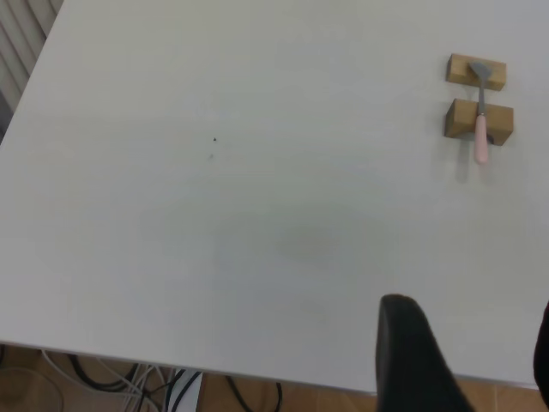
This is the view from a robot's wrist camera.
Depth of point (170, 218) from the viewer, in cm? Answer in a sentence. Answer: Along the camera's viewing axis, point (170, 218) is 51.0cm out.
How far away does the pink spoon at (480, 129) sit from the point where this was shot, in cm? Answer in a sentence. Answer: The range from the camera to the pink spoon at (480, 129) is 52.1cm.
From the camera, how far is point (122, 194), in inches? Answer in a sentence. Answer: Looking through the camera, point (122, 194) is about 20.5in away.
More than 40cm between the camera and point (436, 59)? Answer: yes
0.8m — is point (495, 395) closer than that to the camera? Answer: no
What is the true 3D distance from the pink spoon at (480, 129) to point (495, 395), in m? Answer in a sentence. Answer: The distance of the pink spoon at (480, 129) from point (495, 395) is about 0.966m.
